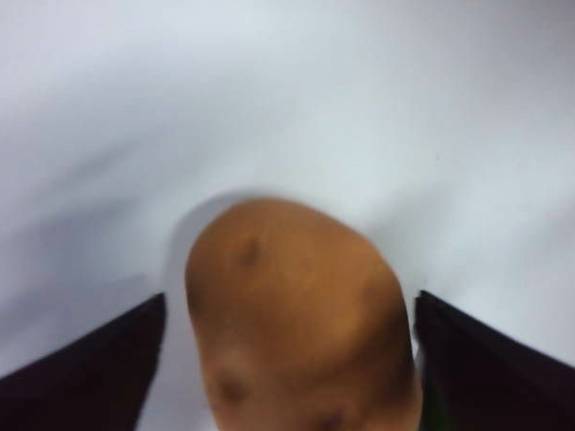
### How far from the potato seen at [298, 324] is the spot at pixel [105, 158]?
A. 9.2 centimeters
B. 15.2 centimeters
A. 9.2 centimeters

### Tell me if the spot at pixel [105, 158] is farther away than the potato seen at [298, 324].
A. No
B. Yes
B. Yes

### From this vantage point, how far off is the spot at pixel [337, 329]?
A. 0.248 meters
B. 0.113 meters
B. 0.113 meters

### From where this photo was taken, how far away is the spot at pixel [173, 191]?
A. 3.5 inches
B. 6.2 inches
B. 6.2 inches

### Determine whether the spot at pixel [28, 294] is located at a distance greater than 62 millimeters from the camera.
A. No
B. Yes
B. Yes

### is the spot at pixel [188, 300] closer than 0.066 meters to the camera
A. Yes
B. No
B. No

